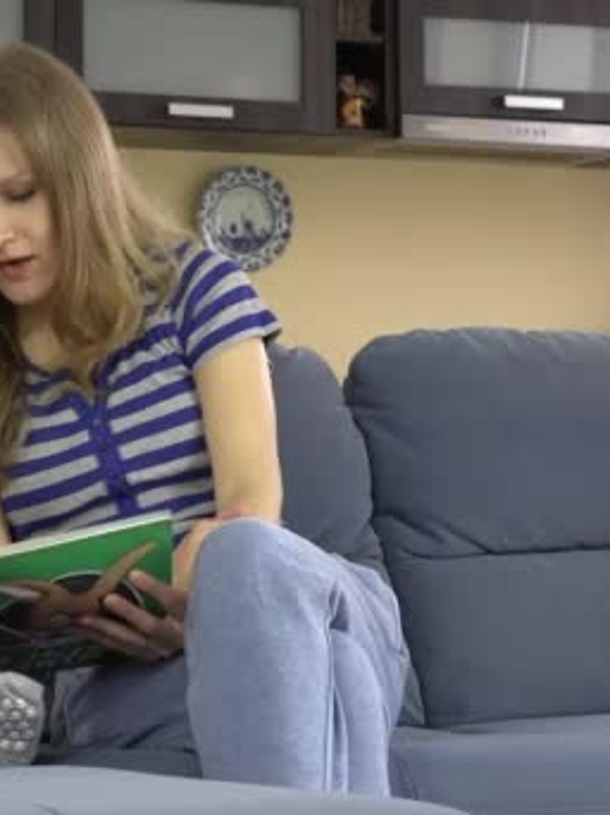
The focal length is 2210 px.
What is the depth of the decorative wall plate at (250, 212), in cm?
535.5
